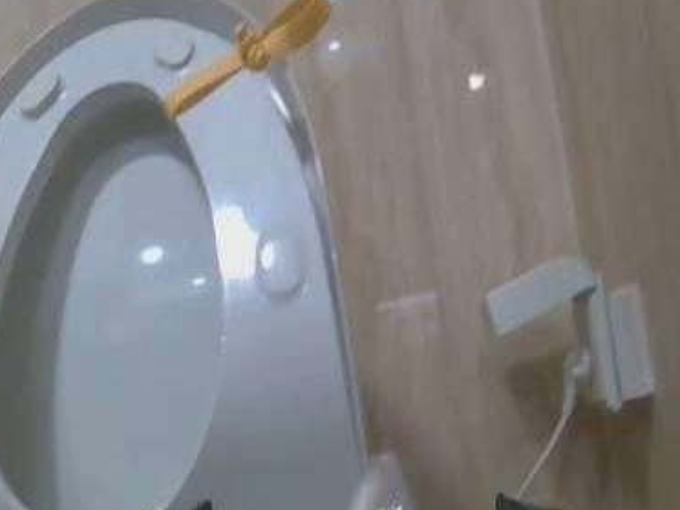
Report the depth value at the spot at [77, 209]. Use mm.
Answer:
542
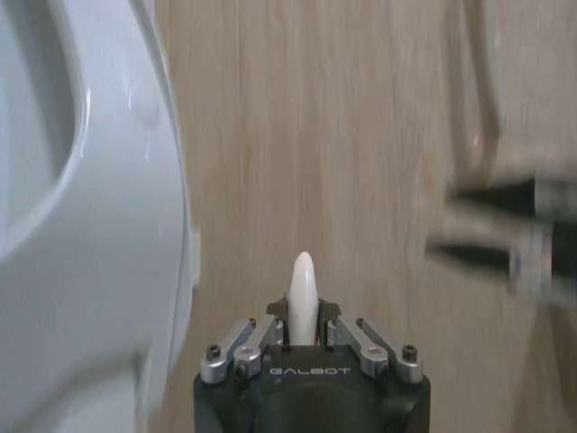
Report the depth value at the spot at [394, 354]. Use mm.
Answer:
128
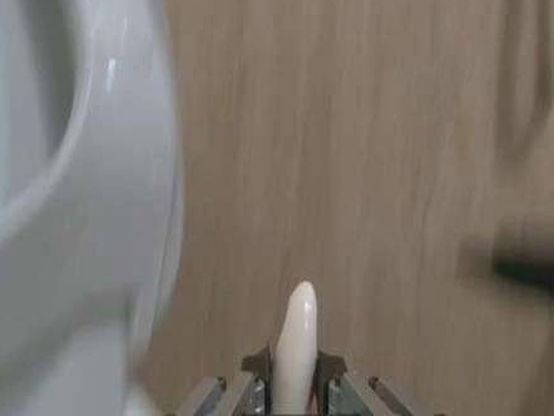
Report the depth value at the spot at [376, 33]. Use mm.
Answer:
538
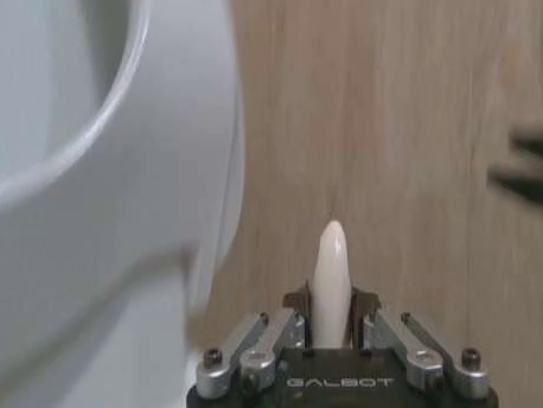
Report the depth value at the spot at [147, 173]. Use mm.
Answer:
206
